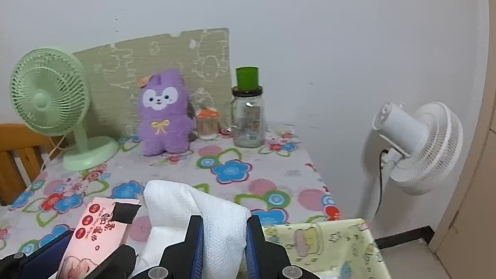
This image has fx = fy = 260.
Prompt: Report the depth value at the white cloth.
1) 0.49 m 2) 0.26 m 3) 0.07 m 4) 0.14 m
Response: 4

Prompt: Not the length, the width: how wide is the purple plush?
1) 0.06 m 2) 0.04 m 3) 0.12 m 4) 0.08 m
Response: 3

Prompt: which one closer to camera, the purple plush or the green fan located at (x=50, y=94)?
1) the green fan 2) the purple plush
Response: 1

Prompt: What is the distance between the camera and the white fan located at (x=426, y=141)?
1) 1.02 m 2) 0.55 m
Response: 2

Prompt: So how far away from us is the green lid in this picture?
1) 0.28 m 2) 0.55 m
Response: 2

